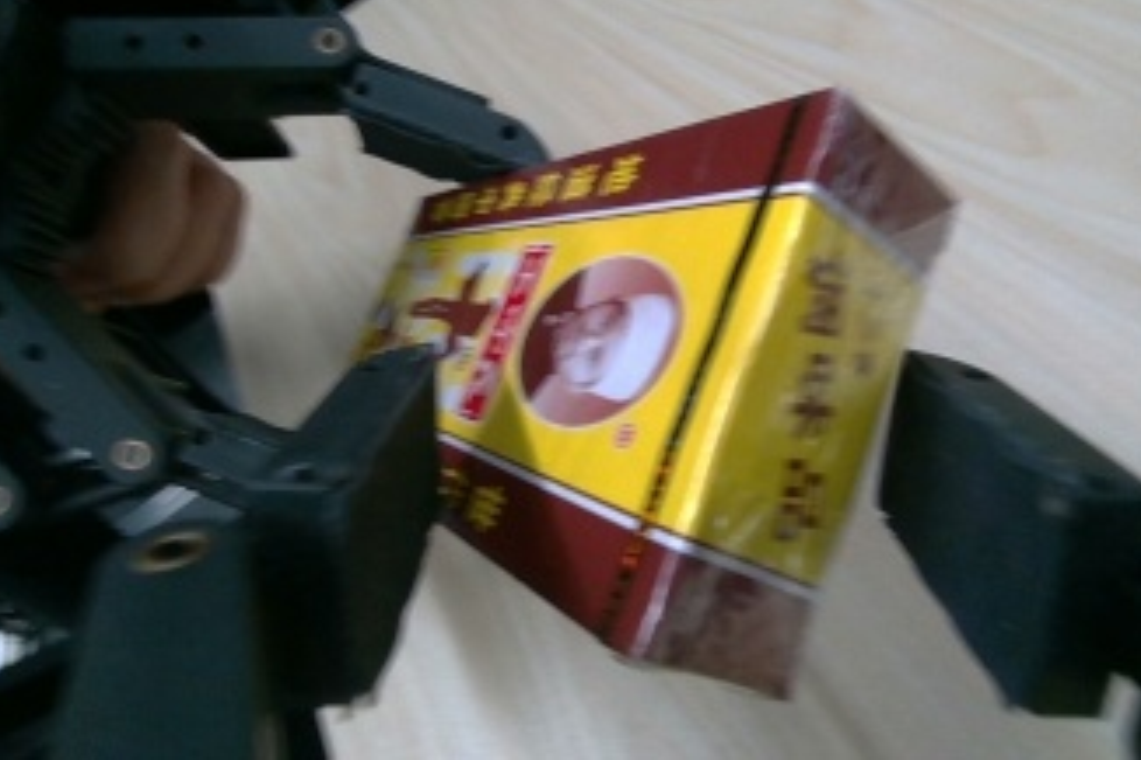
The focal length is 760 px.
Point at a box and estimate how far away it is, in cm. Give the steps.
Location: (656, 292)
Edges: (549, 597), (713, 120)
Size in pixels = sqrt((713 - 549)^2 + (597 - 120)^2) = 504 px
True size ≈ 5.8 cm
Depth = focal length * true size / size in pixels = 760 * 5.8 / 504 = 8.7 cm
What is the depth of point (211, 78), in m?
0.134
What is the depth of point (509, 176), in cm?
13.6
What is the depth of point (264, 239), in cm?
32.1
